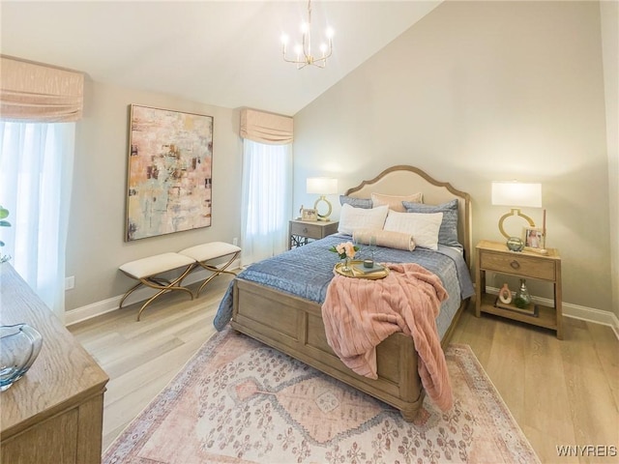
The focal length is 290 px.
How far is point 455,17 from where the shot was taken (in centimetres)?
317

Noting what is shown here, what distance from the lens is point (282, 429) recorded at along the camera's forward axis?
5.09 ft

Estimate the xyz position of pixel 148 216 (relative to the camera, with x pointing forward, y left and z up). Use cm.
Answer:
(307, 169, 17)

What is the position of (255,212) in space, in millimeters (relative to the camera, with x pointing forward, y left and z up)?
(4262, 783, 289)

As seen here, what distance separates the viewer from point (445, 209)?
304cm

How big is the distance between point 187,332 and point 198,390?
0.79m

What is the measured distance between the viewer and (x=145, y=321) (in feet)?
8.77

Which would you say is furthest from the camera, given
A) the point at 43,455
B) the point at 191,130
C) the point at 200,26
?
the point at 191,130

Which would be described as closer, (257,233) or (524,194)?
(524,194)

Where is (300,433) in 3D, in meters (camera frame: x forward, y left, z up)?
(1.53, 0.05, -1.06)

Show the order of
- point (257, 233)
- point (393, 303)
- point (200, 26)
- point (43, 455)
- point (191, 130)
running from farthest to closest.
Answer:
point (257, 233), point (191, 130), point (200, 26), point (393, 303), point (43, 455)

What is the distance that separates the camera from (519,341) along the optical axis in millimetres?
2393

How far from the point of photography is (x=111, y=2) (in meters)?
2.08

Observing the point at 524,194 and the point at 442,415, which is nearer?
the point at 442,415

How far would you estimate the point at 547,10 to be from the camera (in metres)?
2.71

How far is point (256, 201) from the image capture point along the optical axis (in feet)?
14.0

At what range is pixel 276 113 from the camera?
4.36 meters

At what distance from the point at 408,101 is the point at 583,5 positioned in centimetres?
160

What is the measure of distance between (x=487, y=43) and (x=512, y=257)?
87.1 inches

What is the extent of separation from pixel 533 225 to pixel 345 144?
7.85 feet

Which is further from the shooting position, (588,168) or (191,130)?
(191,130)

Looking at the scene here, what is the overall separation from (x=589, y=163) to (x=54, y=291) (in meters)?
4.76

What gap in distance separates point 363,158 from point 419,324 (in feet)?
9.28
